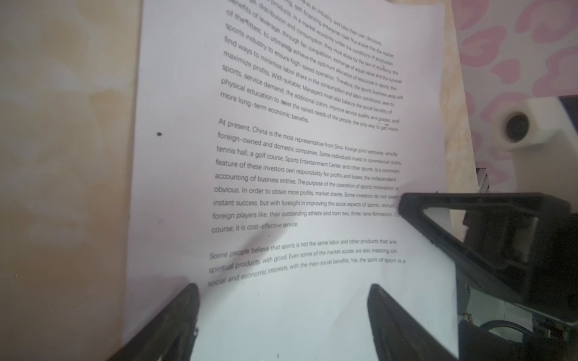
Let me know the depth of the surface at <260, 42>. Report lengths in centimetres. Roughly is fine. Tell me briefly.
Its depth is about 11 cm.
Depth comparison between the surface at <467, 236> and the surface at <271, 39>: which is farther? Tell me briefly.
The surface at <467, 236> is more distant.
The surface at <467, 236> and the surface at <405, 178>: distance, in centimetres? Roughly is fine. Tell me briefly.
It comes to 6 cm.
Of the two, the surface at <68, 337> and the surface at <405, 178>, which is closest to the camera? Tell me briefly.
Looks like the surface at <68, 337>.
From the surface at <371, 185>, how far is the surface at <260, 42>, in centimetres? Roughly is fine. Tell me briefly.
The distance is about 12 cm.
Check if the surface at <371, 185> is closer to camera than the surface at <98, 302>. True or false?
False.
